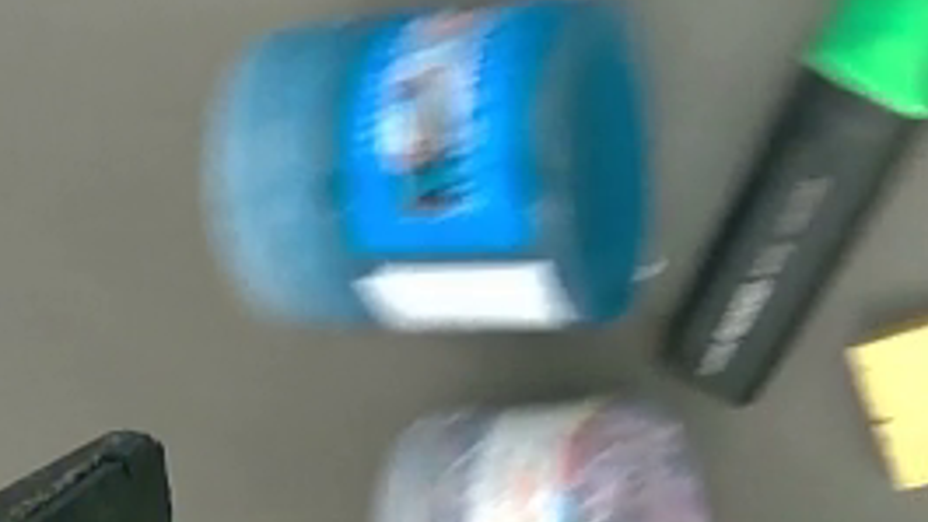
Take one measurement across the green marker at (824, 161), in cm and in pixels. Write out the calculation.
True size: about 2.6 cm
Opposite edges: (768, 131), (879, 190)
Size in pixels = sqrt((879 - 768)^2 + (190 - 131)^2) = 126 px
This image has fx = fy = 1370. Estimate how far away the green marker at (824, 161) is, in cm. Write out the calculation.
Distance from the camera = focal length * true size / size in pixels = 1370 * 2.6 / 126 = 28.3 cm
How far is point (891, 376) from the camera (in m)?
0.282
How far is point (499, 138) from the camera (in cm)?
24.5
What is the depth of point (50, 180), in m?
0.356
